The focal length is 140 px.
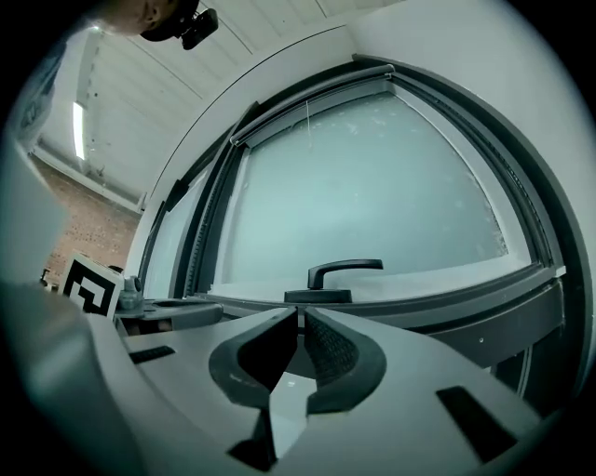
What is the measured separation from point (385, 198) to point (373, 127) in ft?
0.885

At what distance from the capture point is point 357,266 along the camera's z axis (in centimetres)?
20.2

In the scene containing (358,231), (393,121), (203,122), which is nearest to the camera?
(358,231)

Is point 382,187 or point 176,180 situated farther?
point 176,180

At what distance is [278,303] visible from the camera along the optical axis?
227mm

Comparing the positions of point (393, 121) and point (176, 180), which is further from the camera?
point (176, 180)

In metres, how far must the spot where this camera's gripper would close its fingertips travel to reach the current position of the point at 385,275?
0.179

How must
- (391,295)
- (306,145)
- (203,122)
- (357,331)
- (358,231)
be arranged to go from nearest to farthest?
(357,331), (391,295), (358,231), (306,145), (203,122)

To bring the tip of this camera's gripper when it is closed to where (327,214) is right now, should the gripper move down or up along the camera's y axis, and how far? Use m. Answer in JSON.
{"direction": "up", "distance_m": 0.107}

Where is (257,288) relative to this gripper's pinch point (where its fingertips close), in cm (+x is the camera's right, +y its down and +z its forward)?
(-9.5, 6.9, 21.4)

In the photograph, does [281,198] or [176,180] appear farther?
[176,180]

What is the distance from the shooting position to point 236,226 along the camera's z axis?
47.1cm

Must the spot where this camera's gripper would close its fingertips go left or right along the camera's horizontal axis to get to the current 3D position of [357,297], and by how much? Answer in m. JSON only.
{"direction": "right", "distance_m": 0.103}

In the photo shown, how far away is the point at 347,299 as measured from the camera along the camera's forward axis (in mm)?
193

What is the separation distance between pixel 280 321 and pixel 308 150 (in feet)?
1.623

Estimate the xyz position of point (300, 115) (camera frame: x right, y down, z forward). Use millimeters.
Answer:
(2, -566, 529)

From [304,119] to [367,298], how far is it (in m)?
0.729

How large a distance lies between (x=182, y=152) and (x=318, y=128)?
1.906 metres

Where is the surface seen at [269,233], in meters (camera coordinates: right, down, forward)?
(-0.082, -0.012, 0.376)

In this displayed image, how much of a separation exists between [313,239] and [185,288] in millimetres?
431

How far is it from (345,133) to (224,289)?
0.614 m

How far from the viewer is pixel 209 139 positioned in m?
1.240

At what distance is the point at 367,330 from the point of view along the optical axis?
66mm

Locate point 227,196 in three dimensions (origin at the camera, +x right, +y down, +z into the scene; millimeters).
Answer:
(-302, -174, 539)

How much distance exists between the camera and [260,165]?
1.807 feet

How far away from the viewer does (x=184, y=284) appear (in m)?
0.375

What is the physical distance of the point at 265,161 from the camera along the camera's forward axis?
1.770 ft
